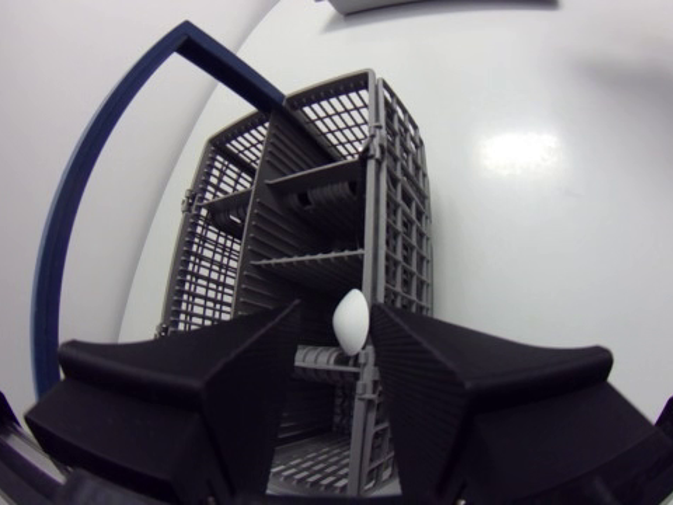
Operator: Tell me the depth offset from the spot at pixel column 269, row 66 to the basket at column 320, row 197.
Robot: -0.279 meters
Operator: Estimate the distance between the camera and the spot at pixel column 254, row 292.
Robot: 0.168 meters
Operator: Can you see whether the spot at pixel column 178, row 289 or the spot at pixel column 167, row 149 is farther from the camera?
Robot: the spot at pixel column 167, row 149
